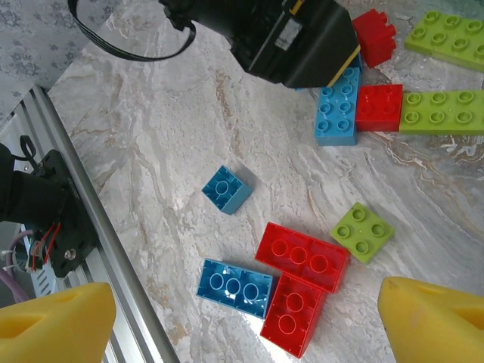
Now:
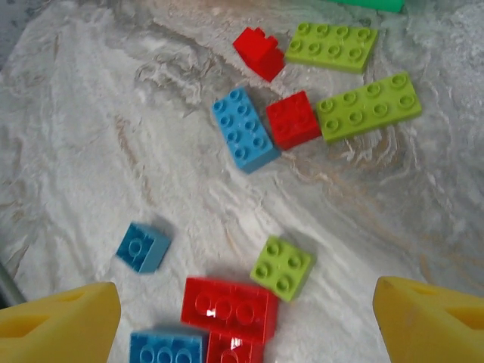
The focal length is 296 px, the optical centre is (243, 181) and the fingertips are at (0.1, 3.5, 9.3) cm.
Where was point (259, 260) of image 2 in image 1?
[340, 222]
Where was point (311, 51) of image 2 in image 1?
[434, 41]
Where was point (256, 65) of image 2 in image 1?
[370, 46]
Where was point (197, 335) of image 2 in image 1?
[268, 274]
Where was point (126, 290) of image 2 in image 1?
[201, 225]
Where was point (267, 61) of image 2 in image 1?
[382, 45]
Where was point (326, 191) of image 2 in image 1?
[417, 176]
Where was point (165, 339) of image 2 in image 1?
[236, 271]
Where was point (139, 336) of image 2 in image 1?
[213, 262]
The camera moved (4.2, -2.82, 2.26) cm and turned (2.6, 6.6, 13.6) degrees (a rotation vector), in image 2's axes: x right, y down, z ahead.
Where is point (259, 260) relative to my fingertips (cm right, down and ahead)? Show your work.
In image 1: (340, 222)
Lens distortion: small
Corrected for the turn = (340, 222) rotated by (-2.6, -6.6, -13.6) degrees = (312, 215)
Disparity in x = 312 - 259 = 53 px
Pixels from centre = 312 - 243 = 69 px
Depth = (focal length * move right - pixels from centre * move ahead) / disparity = (296 * 4.2 - 69 * 2.26) / 53 = (1243.2 - 155.94) / 53 = 1087.26 / 53 = 20.5 cm
Right of the camera = (x - centre x) * depth / focal length = (259 - 243) * 20.5 / 296 = 1.1 cm
Down from the camera = (y - centre y) * depth / focal length = (260 - 181) * 20.5 / 296 = 5.5 cm
From the fingertips = (right, down, depth) - fingertips = (1.1, 5.5, 20.5) - (0.1, 3.5, 9.3) = (1.0, 2.0, 11.2) cm
Between the fingers? no
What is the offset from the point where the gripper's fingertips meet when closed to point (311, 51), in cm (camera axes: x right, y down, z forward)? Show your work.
In image 1: (434, 41)
Lens distortion: small
Corrected for the turn = (434, 41) rotated by (-2.6, -6.6, -13.6) degrees = (353, 31)
Disparity in x = 353 - 311 = 42 px
Pixels from centre = 353 - 243 = 110 px
Depth = (focal length * move right - pixels from centre * move ahead) / disparity = (296 * 4.2 - 110 * 2.26) / 42 = (1243.2 - 248.6) / 42 = 994.6 / 42 = 23.7 cm
Right of the camera = (x - centre x) * depth / focal length = (311 - 243) * 23.7 / 296 = 5.4 cm
Down from the camera = (y - centre y) * depth / focal length = (51 - 181) * 23.7 / 296 = -10.4 cm
From the fingertips = (right, down, depth) - fingertips = (5.4, -10.4, 23.7) - (0.1, 3.5, 9.3) = (5.3, -13.9, 14.4) cm
Between the fingers? no
